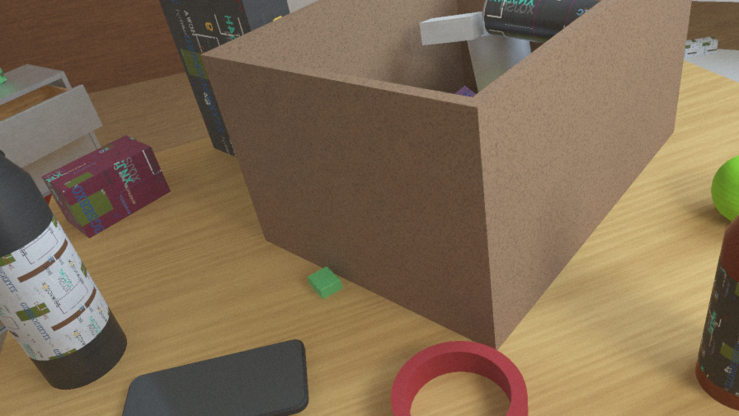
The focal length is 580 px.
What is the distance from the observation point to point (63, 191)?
69.0cm

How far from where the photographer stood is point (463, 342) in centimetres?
45.6

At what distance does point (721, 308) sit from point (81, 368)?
1.662ft

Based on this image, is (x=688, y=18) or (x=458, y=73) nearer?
(x=688, y=18)

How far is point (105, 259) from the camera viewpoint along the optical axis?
2.244ft

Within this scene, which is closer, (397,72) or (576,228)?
(576,228)

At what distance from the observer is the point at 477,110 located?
1.152 feet

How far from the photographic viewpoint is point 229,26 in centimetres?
66.8

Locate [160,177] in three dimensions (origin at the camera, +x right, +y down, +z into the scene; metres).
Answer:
(-0.279, -0.041, 0.774)

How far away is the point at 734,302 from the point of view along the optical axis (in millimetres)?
357

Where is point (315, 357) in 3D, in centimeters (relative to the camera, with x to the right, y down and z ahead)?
(-4.7, 13.0, 50.2)

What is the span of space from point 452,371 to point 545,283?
0.398ft

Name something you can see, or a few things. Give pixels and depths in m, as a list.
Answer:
- box (107, 185): 0.725 m
- block (452, 28): 0.659 m
- phone (227, 385): 0.483 m

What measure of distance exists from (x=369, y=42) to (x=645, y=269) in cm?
38.7

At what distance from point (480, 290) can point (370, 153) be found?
134 mm

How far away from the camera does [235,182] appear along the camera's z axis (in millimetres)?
780

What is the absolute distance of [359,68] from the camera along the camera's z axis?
26.79 inches

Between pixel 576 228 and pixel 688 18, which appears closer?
pixel 576 228
